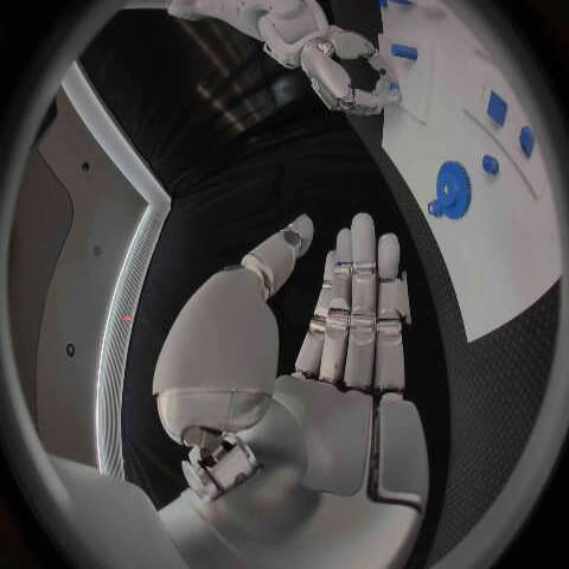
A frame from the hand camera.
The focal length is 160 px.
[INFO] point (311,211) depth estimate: 70.1 centimeters
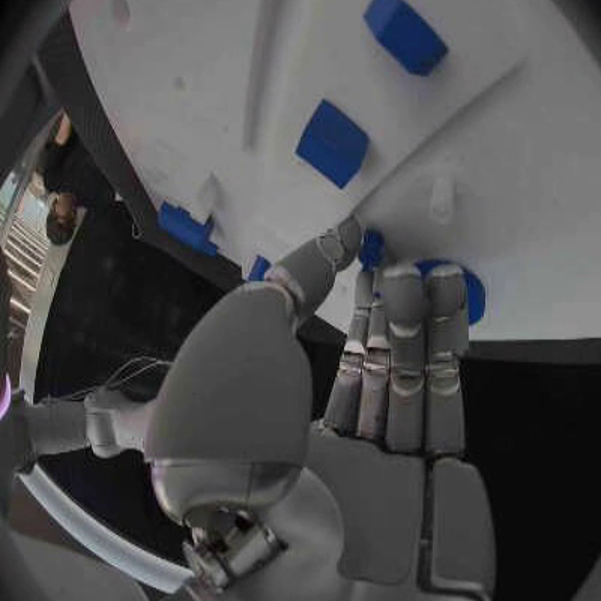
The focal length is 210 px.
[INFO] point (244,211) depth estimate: 16.8 centimeters
